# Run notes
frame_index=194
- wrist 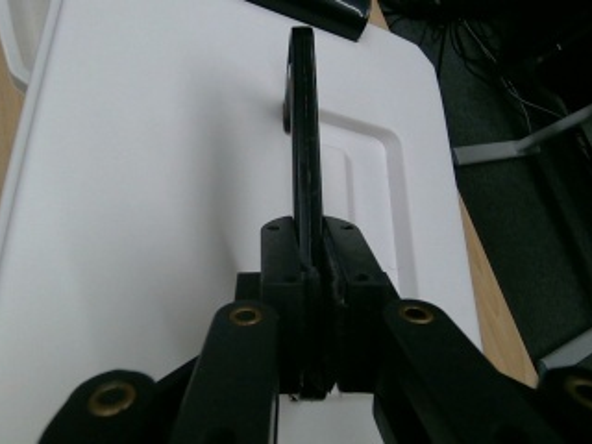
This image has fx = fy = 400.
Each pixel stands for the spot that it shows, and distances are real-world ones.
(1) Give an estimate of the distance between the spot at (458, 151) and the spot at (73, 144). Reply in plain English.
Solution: Just about 142 cm.
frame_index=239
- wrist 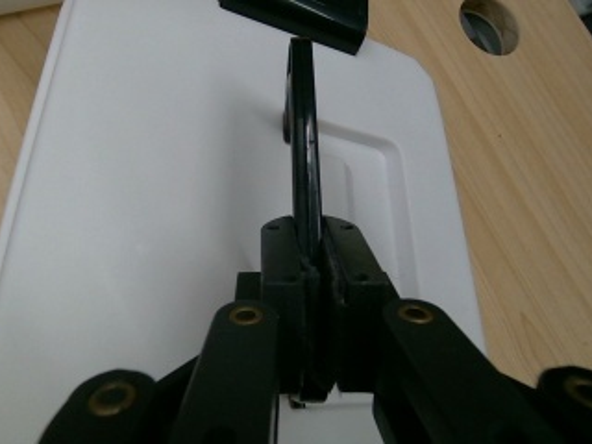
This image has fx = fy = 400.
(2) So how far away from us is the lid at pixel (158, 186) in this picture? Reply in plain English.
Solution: That's 17 cm.
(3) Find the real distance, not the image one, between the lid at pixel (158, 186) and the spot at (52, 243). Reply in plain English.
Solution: My estimate is 5 cm.
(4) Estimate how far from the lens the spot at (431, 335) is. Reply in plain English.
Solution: I'd estimate 7 cm.
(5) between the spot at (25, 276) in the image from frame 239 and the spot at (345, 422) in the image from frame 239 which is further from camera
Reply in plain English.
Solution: Probably the spot at (345, 422) in the image from frame 239.
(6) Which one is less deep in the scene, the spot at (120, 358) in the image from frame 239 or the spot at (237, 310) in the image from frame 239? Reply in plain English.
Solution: The spot at (237, 310) in the image from frame 239 is nearer the lens.
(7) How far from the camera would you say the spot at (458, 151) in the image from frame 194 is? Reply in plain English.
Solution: Maybe 141 cm.
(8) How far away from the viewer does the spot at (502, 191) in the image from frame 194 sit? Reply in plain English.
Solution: Around 147 cm.
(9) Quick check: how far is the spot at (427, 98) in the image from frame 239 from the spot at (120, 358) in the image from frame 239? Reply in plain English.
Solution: 22 cm or so.
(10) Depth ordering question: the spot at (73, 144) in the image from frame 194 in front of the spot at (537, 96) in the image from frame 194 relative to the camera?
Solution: Yes
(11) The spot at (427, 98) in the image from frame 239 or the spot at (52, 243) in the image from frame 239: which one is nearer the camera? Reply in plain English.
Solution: Pretty sure it's the spot at (52, 243) in the image from frame 239.
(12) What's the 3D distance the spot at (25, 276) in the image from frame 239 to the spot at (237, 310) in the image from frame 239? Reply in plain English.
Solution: The distance is about 9 cm.
